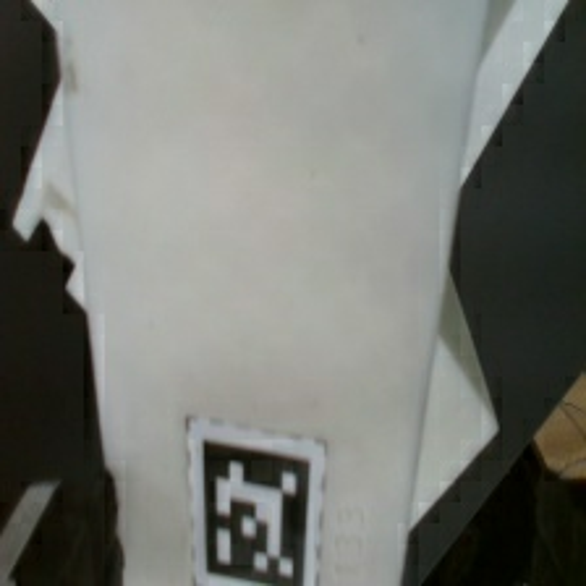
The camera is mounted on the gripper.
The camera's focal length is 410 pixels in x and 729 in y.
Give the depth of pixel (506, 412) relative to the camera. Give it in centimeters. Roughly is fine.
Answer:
Roughly 30 cm from the viewpoint.
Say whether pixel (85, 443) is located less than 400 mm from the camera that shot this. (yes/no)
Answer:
yes
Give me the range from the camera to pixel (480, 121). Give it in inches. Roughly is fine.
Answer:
The depth is 8 in.
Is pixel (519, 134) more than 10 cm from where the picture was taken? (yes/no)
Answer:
yes
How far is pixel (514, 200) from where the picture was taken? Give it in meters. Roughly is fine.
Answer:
That's 0.26 m.
